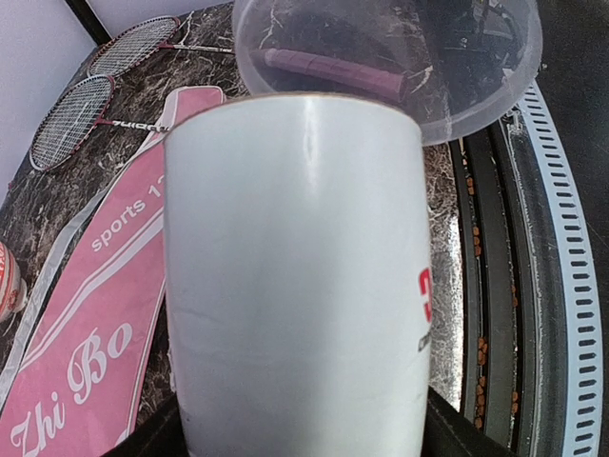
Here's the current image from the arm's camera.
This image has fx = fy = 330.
Looking through the camera, pixel (251, 424) is about 0.052 meters away.
The estimated depth of pixel (464, 208) from the camera is 0.249 meters.
The distance from pixel (251, 424) to pixel (30, 147) is 0.684 meters.
The estimated depth of pixel (353, 192) from the camera is 0.053 meters.
From the camera's viewpoint, the closer of pixel (108, 409) and pixel (30, 147) is pixel (108, 409).
